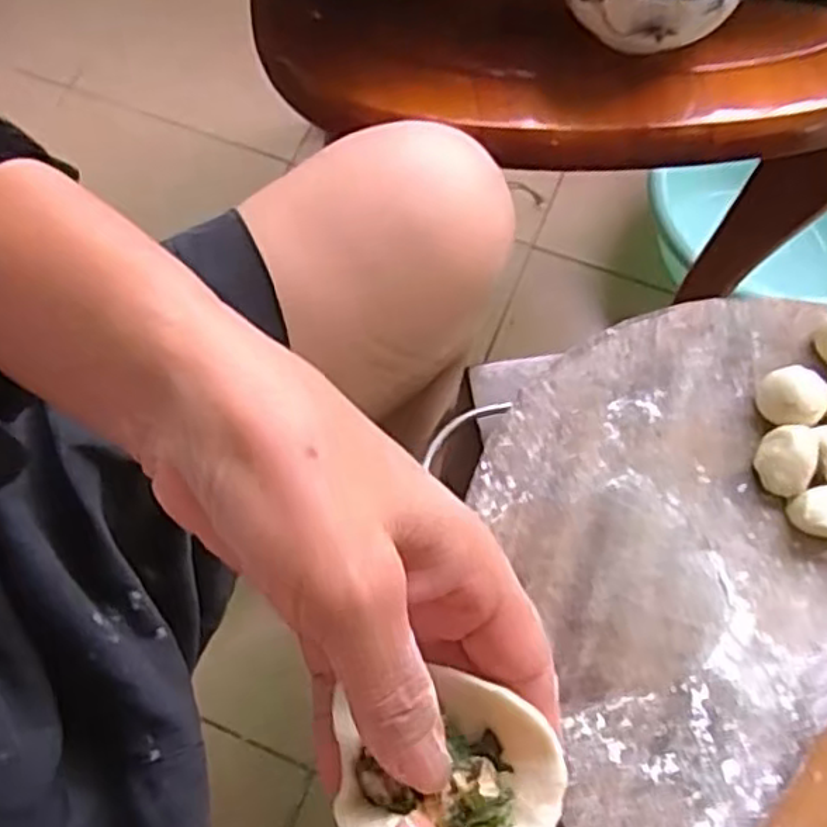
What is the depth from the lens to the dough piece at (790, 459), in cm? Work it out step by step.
Edge pixels: (786, 426), (786, 502)
Physical span across the line of sight: about 3.3 cm
Span in the image = 502 - 426 = 76 px
Focal length: about 830 px
Distance from the camera = focal length * physical span / span in the image = 830 * 3.3 / 76 = 36.0 cm
